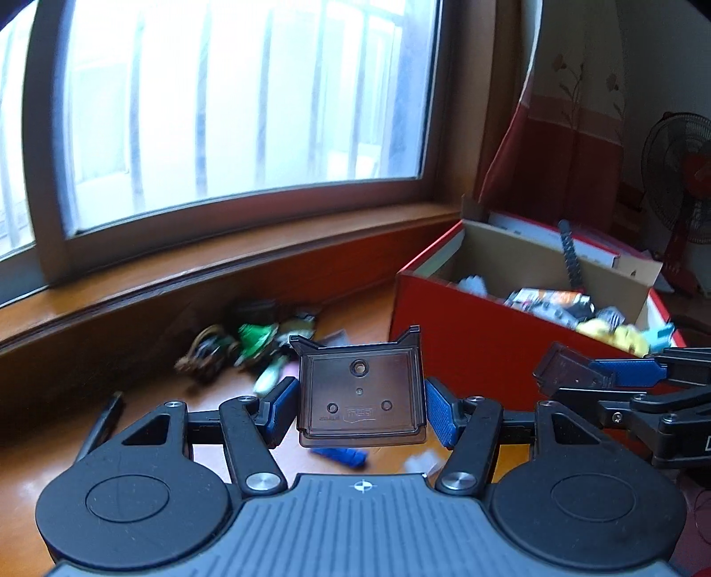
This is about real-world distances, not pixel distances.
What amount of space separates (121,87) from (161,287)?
1.146 ft

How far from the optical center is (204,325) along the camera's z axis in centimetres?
34.5

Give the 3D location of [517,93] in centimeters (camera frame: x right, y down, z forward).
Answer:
(33.1, -45.3, 56.1)

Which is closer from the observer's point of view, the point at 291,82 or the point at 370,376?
the point at 370,376

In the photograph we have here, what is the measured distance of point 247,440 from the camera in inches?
2.95

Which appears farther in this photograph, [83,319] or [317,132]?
[317,132]

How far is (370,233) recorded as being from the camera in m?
0.491

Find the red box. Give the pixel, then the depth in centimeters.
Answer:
[471,342], 29.6 centimeters

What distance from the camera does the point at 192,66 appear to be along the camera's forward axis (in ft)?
1.256

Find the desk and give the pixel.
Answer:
[27, 457]

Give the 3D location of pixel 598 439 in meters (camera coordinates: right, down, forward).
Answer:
(0.060, 0.035, 0.064)

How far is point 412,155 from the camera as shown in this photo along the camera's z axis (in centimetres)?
66.0

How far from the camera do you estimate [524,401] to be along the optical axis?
11.38 inches

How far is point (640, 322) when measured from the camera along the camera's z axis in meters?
0.373

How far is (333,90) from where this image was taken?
0.588 m

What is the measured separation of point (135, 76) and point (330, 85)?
391mm

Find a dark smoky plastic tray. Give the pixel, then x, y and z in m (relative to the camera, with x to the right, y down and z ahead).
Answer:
(361,393), at (-0.001, 0.039, 0.138)

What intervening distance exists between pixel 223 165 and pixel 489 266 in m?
0.482

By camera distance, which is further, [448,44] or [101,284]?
[448,44]

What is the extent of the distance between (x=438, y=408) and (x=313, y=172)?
63.5cm
